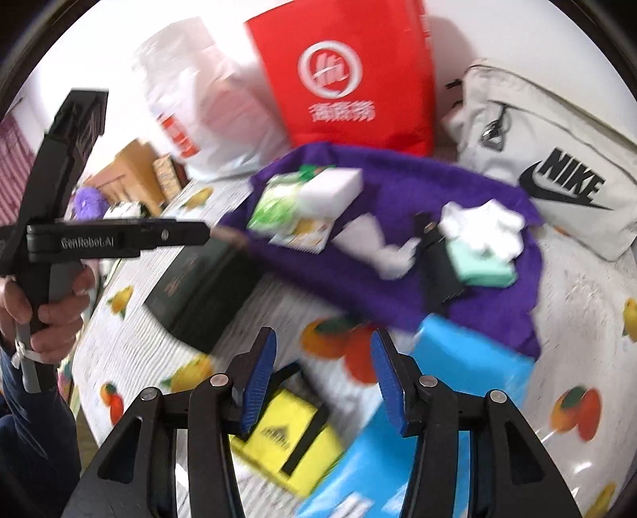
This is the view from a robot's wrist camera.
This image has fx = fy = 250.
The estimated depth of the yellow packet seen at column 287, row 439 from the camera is 15 centimetres.
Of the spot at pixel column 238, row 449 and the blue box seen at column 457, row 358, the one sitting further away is the spot at pixel column 238, row 449.
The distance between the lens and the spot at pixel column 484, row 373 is 11 centimetres.
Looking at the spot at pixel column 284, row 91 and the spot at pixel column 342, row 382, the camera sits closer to the spot at pixel column 342, row 382.
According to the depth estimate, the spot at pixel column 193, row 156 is 36 centimetres from the camera.
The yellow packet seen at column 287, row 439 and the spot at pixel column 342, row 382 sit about 7 centimetres from each other.
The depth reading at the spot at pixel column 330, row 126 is 32 centimetres.
